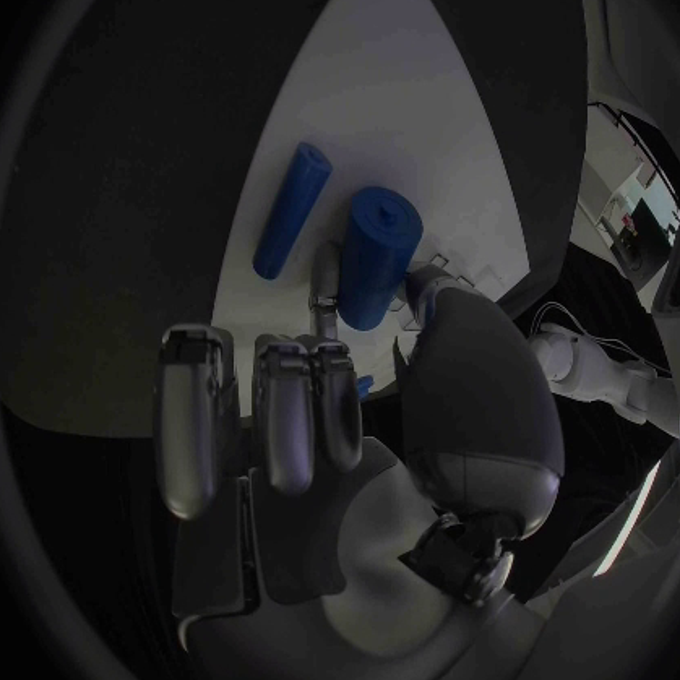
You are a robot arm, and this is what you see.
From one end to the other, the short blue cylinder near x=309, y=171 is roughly 0.048 meters.
